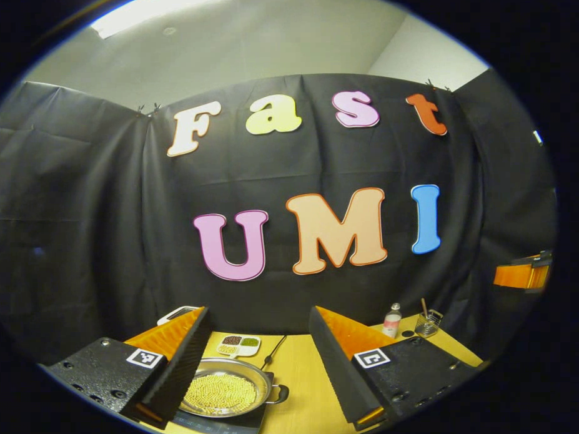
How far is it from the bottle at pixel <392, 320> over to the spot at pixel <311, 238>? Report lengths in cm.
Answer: 43.3 centimetres
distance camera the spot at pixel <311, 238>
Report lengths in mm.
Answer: 672 millimetres
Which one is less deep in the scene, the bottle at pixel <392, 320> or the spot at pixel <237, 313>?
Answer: The bottle at pixel <392, 320>
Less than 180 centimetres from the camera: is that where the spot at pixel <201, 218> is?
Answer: Yes
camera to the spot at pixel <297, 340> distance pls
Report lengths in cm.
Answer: 63.2 centimetres
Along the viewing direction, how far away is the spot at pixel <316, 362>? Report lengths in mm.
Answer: 477 millimetres
